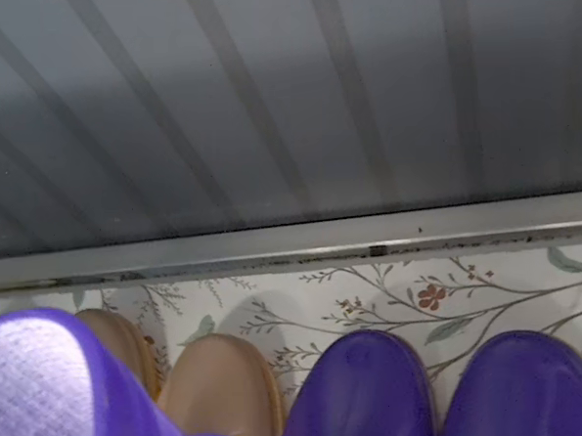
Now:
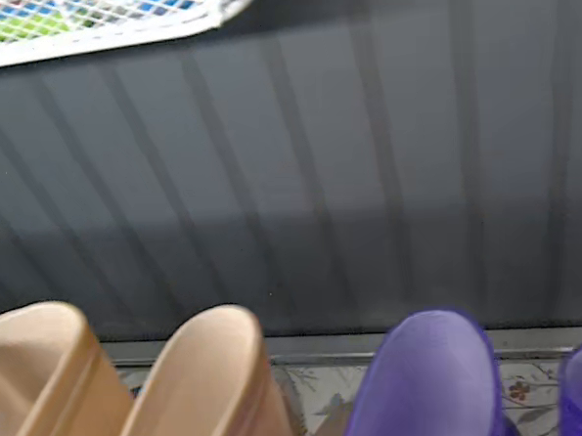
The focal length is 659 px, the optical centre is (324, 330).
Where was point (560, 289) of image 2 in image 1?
[484, 154]
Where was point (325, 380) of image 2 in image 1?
[192, 299]
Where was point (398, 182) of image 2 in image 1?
[221, 18]
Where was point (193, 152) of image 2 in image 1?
out of view
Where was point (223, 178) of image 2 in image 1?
out of view
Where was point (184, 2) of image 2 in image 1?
out of view
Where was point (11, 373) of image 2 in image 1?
out of view
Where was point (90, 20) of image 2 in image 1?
out of view
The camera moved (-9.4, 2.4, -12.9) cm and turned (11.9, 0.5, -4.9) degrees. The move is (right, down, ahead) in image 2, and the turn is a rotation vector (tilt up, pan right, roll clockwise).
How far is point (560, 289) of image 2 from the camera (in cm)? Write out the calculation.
Match in image 1: (484, 154)
Lens distortion: small, but non-square pixels can throw off triangulation
Estimated depth ≈ 52.6 cm
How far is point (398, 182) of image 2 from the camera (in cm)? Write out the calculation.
Match in image 1: (221, 18)
Lens distortion: small, but non-square pixels can throw off triangulation
Estimated depth ≈ 46.3 cm
